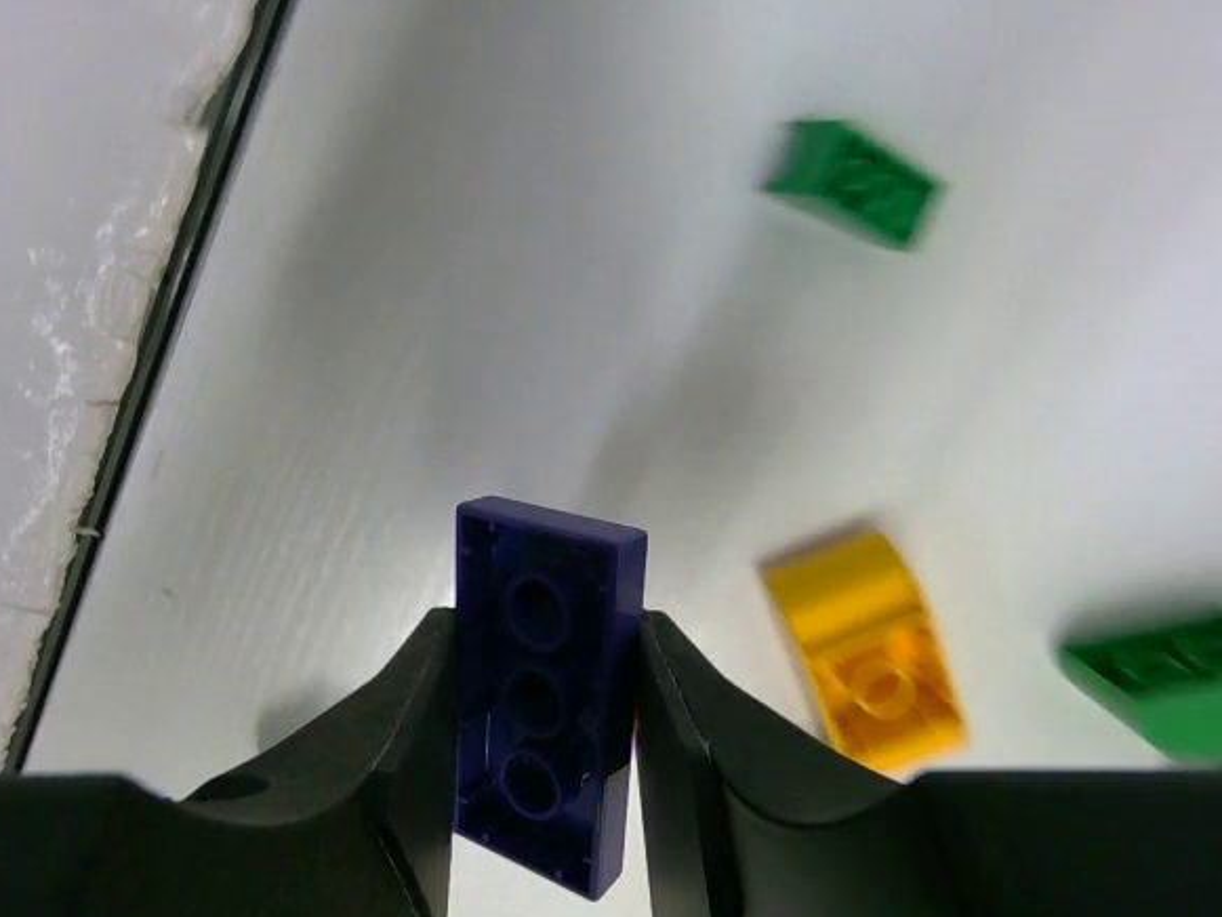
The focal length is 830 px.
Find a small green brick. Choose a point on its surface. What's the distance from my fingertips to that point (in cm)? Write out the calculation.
Where the fingertips would meet: at (548, 631), depth ≈ 14.9 cm
Small green brick: at (840, 175), depth ≈ 16.8 cm
Forward = object depth - fingertip depth = 16.8 - 14.9 = 1.9 cm
Right of the fingertips ≈ 5.9 cm
Down from the fingertips ≈ -9.0 cm
Straight-line distance = √(forward² + right² + down²) = √(1.9² + 5.9² + (-9.0)²) = 10.9 cm
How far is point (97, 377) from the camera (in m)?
0.183
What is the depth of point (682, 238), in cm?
18.5
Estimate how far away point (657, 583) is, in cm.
20.9
